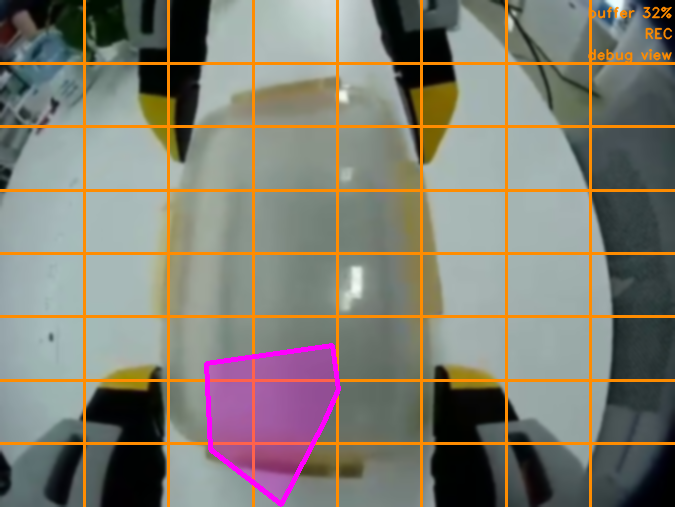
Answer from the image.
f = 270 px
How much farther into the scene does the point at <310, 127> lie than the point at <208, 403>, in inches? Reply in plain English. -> 2.1 in.
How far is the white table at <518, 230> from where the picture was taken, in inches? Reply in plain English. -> Maybe 6.6 in.
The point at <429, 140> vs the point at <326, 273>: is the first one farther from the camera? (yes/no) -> no
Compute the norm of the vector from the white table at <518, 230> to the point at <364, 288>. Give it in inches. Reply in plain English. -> Straight line: 5.0 in.
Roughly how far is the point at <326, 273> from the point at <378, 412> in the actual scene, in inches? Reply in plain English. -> It comes to 3.8 in.
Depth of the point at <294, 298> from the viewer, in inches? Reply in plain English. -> It's 6.5 in away.
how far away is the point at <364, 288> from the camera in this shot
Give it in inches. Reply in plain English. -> Somewhere near 6.5 in.
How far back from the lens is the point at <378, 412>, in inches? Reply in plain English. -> Maybe 5.7 in.
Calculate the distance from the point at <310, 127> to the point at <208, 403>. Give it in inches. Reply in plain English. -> Estimated: 8.8 in.
